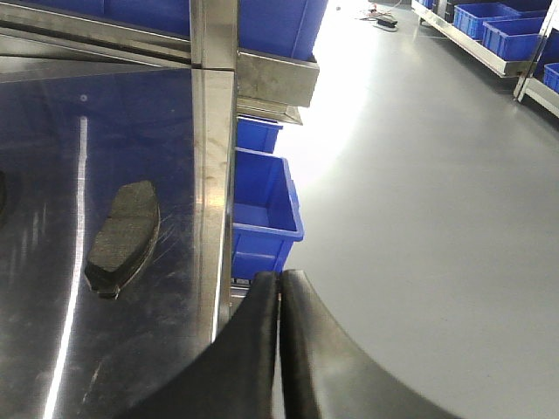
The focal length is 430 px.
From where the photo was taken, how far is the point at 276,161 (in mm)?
1288

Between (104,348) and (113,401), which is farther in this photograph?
(104,348)

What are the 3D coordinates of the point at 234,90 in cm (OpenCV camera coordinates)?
(-5.9, -14.1, 57.2)

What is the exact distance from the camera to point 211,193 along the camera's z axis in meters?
0.371

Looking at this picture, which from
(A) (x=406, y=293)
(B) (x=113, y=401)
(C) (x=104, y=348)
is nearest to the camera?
(B) (x=113, y=401)

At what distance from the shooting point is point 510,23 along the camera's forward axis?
3.092m

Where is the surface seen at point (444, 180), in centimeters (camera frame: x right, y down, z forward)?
(78.6, -7.8, 206.3)

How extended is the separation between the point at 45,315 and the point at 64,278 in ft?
0.098

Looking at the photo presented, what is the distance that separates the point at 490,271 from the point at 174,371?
1599 millimetres

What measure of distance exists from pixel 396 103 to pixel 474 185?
2.920 feet

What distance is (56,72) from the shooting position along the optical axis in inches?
21.59

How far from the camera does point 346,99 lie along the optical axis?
2712mm

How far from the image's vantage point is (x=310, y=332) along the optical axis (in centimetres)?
8.8

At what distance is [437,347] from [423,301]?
0.576 ft

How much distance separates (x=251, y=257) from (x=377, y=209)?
929 mm

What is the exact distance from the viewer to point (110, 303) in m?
0.267

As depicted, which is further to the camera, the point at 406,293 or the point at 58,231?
the point at 406,293

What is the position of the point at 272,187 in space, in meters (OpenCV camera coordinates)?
(-0.018, -0.029, 1.316)

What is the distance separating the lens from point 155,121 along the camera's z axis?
46.8 centimetres

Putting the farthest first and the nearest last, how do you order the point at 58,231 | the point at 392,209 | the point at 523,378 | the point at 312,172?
the point at 312,172 > the point at 392,209 > the point at 523,378 > the point at 58,231

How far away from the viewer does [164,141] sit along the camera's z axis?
0.434 m

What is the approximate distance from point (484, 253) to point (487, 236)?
115mm

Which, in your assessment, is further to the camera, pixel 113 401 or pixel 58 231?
pixel 58 231
